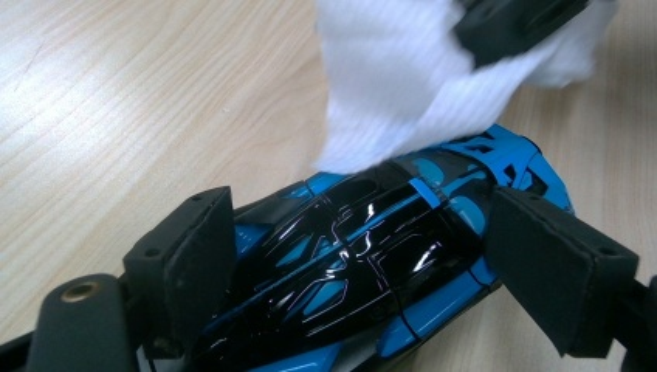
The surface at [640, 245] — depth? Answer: About 127 millimetres.
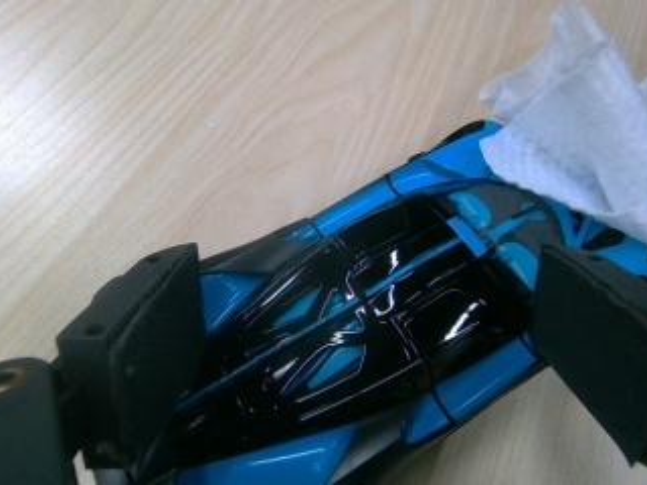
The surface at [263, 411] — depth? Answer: About 87 millimetres.
